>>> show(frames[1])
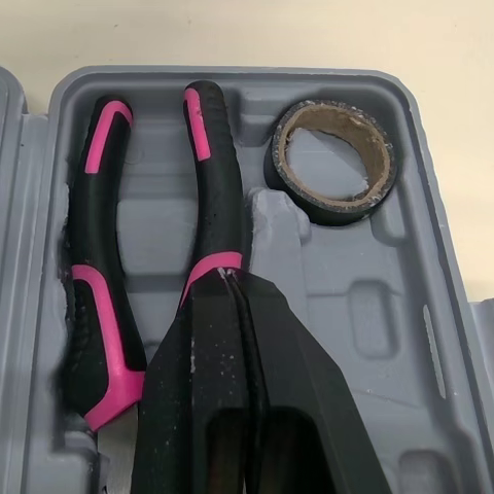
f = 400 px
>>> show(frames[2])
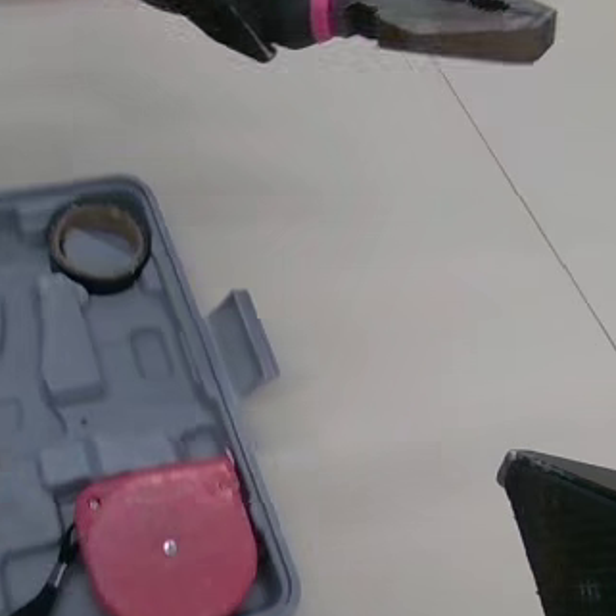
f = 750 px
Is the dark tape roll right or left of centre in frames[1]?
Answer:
right
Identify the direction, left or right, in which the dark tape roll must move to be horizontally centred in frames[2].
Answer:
right
